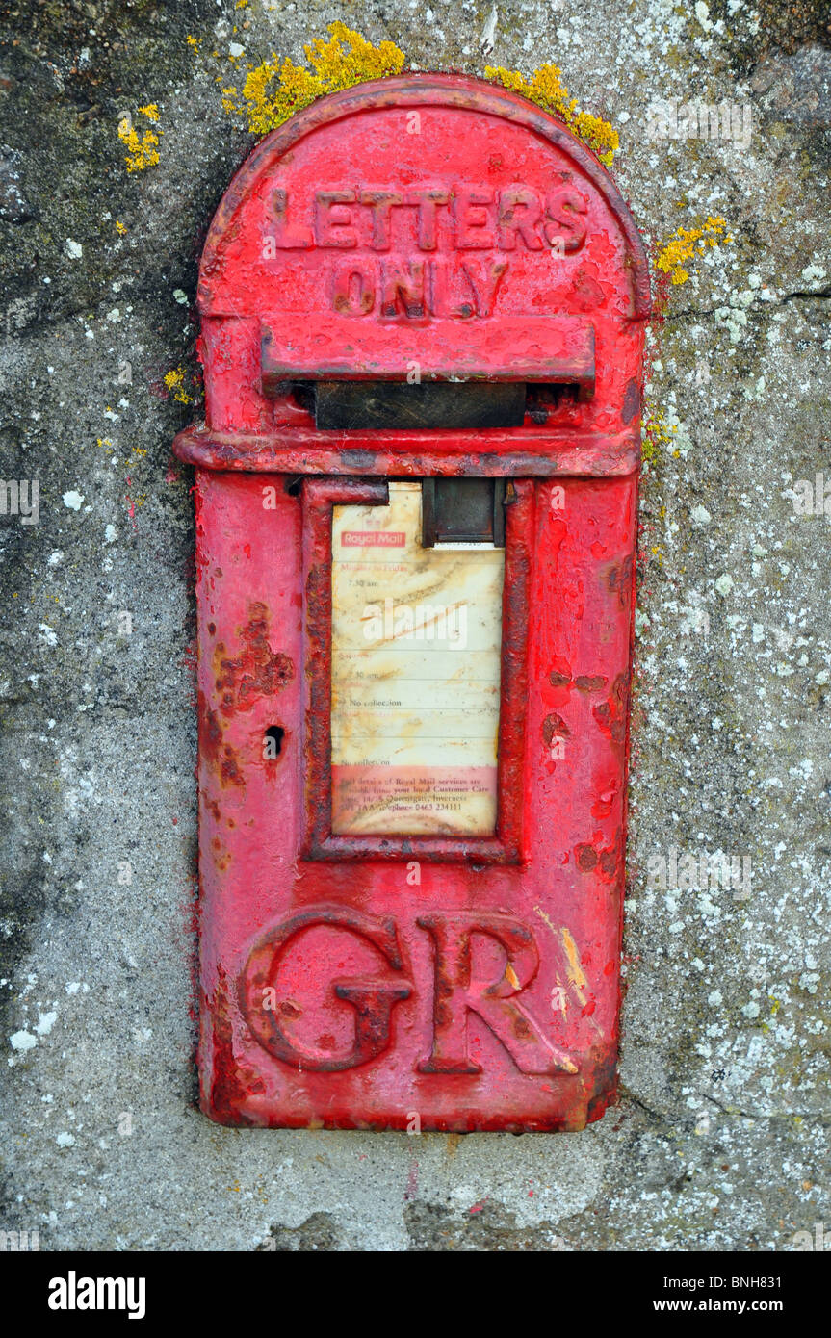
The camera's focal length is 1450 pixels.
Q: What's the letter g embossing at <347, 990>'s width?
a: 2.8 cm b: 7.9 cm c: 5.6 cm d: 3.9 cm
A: b
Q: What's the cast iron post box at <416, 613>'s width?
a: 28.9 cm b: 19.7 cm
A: b
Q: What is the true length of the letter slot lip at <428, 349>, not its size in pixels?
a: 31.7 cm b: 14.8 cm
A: b
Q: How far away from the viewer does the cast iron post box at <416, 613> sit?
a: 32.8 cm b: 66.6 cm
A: b
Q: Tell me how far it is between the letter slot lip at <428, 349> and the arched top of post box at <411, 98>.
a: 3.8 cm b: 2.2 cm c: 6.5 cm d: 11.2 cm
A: d
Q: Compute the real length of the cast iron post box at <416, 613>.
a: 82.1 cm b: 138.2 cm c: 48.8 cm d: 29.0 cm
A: c
